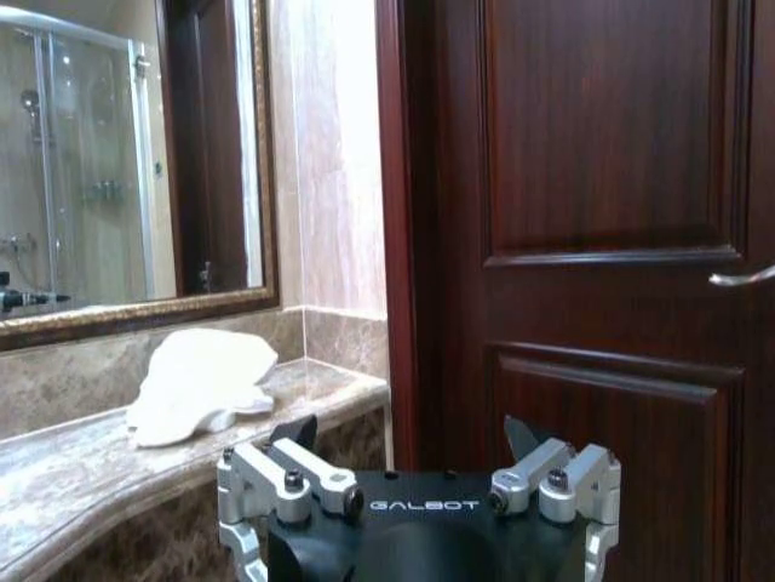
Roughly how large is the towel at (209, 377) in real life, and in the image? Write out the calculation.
True span ≈ 27.6 cm
Endpoints: (137, 398), (276, 359)
Span in the image = √((276 − 137)² + (398 − 359)²) = 144 px
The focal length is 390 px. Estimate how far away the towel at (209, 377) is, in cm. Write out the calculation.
Depth = focal length × true span / span in the image = 390 × 27.6 / 144 = 74.8 cm
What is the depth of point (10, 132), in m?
2.01
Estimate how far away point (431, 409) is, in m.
0.94
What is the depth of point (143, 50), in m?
2.12
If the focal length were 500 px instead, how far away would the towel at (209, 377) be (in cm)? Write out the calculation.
Depth = focal length × true span / span in the image = 500 × 27.6 / 144 = 95.8 cm
